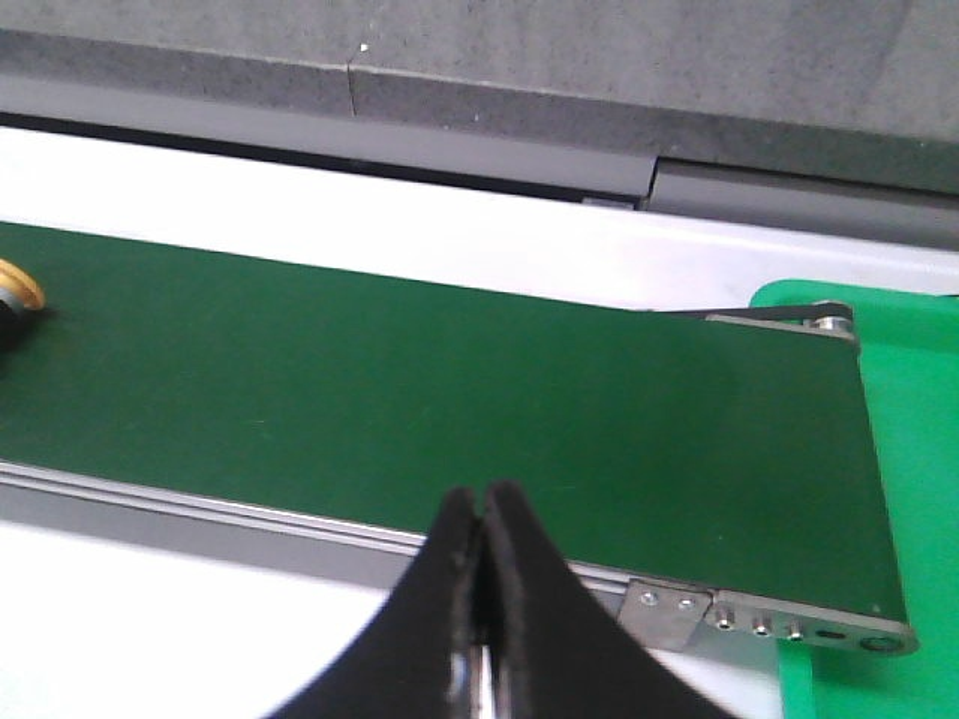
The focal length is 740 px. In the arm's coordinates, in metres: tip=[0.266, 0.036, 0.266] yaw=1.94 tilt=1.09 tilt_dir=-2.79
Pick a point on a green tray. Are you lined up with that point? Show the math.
Green tray: at (907, 330)
Spot straight below the gripper: below the image
Gap right in the image: about 0.272 m
Gap up in the image: about 0.258 m
Image right, in the arm's axes = (cos(yaw), sin(yaw)) = (cos(1.94), sin(1.94)) = (-0.361, 0.933)
Image up, in the arm's axes = (-sin(yaw), cos(yaw)) = (-0.933, -0.361)
Move = gap right * image right + gap up * image up = 0.272 * (-0.361, 0.933) + 0.258 * (-0.933, -0.361) = (-0.339, 0.161) m
New position = tip + move = (0.266, 0.036) + (-0.339, 0.161) = (-0.073, 0.197) m
Length of the move = sqrt((-0.339)^2 + 0.161^2) = 0.375 m
Lined up (within 0.02 m)? 0.375 >= 0.02, so no
